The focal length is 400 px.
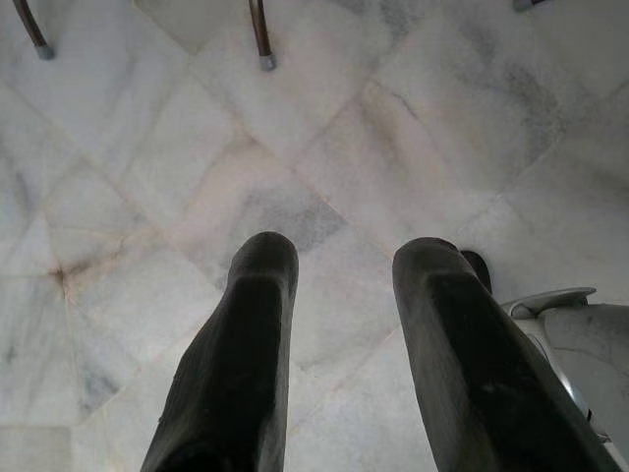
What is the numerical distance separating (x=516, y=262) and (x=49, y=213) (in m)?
0.840

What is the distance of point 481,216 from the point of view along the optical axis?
1.999 feet

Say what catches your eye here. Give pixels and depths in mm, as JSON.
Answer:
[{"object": "pale marble-tiled floor", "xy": [148, 196], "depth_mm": 726}]

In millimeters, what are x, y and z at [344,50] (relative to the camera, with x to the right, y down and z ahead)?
(45, -294, 643)

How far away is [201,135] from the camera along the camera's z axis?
69.7 centimetres

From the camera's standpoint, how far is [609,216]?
0.575m

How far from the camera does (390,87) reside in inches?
24.80

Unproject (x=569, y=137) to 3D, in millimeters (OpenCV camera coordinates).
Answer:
(367, -142, 582)

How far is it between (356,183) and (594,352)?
403 millimetres

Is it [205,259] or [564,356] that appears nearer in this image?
[564,356]

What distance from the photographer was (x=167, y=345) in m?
0.729

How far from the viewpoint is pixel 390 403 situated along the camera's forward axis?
64.9cm

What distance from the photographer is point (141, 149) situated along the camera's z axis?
72.6 centimetres

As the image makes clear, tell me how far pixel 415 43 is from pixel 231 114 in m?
0.317

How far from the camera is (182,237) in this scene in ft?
2.341

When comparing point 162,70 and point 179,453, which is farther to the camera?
point 162,70

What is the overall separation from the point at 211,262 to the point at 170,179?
6.47 inches

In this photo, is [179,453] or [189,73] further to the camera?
[189,73]
